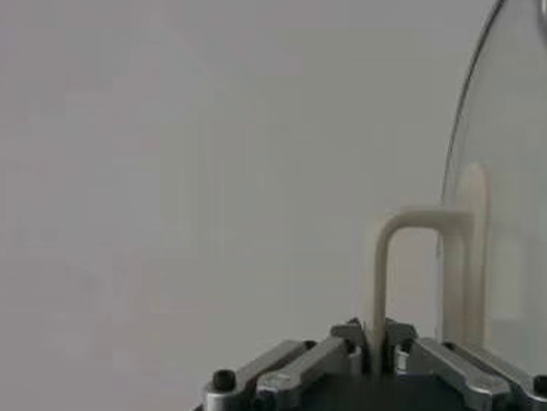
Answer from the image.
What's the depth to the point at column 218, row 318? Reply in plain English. The distance between the lens and the point at column 218, row 318 is 61.5 centimeters.
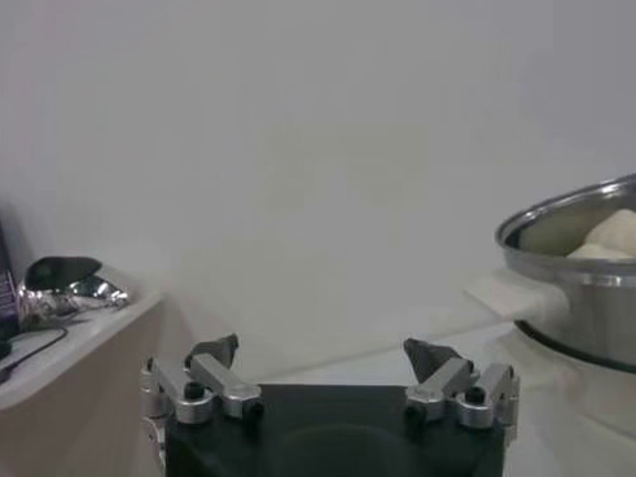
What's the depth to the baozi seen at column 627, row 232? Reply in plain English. The distance between the lens and the baozi seen at column 627, row 232 is 40.7 centimeters.
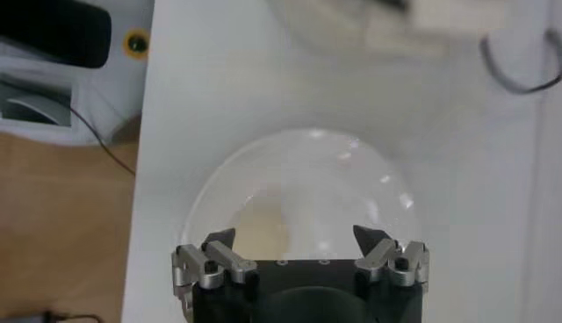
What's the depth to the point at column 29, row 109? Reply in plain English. The distance between the lens and the point at column 29, row 109 is 79.8 centimeters.
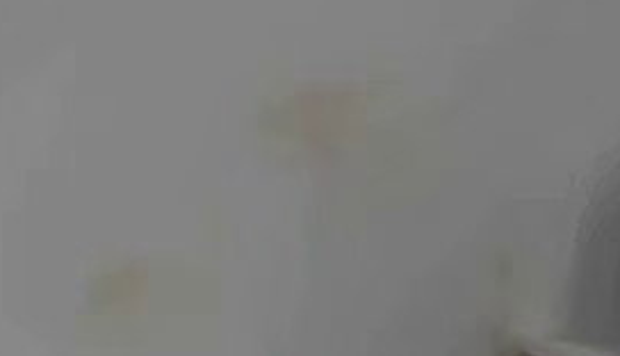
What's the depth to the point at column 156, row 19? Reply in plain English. The distance between the lens and the point at column 156, row 19 is 66.1 centimeters.
